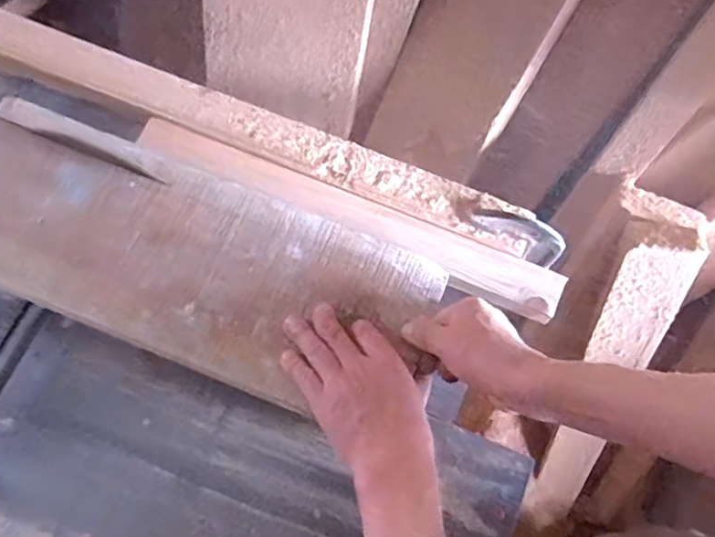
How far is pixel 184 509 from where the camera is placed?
56.0cm

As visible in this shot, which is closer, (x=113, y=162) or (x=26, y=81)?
(x=113, y=162)

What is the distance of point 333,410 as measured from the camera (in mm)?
494

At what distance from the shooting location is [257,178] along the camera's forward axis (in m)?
0.64

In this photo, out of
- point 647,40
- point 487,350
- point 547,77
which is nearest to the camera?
point 487,350

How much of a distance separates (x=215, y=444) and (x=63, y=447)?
0.448ft

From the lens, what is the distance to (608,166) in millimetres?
730

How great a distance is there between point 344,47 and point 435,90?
0.441 ft

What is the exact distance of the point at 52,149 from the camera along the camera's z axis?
0.61 metres

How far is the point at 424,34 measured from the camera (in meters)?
0.81

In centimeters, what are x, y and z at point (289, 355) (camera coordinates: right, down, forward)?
(-5.9, 7.6, 54.4)

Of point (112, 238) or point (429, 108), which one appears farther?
point (429, 108)

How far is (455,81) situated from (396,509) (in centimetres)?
60.6

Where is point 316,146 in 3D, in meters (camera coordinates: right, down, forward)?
(-0.042, -0.125, 0.639)

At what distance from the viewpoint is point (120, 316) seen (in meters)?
0.56

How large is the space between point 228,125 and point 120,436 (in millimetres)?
323

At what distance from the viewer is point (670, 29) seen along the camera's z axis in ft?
2.29

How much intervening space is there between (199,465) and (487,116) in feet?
1.91

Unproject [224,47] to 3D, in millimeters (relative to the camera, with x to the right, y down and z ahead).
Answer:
(-190, -316, 894)

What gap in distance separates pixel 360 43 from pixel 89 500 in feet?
2.02

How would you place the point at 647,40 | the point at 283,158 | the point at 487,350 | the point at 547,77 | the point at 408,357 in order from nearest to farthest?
the point at 487,350 → the point at 408,357 → the point at 283,158 → the point at 647,40 → the point at 547,77

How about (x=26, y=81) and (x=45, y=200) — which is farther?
(x=26, y=81)

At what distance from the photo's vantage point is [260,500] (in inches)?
22.21
